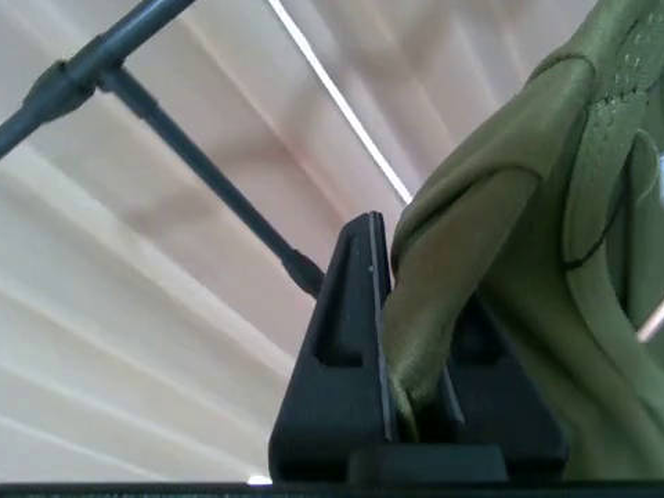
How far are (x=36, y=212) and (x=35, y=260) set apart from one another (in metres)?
0.090

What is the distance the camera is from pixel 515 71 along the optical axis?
0.663 metres

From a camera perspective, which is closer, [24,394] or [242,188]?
[242,188]

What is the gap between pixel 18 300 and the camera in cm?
82.9

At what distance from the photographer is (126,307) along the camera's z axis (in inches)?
34.11

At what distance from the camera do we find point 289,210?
0.772 m

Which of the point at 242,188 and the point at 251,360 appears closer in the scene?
the point at 242,188

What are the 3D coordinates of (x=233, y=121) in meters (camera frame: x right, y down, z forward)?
(-0.148, -0.195, 0.687)

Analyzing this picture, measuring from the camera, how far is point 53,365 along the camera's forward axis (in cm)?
93.6

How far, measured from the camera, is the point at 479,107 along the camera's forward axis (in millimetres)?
683

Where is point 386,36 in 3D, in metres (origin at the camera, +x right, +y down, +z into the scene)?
(0.079, -0.301, 0.629)

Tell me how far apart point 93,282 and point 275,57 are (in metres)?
0.516

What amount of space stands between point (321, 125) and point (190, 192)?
0.244 metres

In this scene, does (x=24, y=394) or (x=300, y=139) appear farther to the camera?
(x=24, y=394)

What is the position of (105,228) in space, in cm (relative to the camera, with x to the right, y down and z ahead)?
(-36.9, -3.4, 75.6)

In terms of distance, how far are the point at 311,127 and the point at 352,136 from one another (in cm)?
6.3

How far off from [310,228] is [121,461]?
2.767 feet

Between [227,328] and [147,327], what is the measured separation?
0.152m

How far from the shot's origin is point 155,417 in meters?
1.057

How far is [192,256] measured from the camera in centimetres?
78.7

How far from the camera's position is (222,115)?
678mm
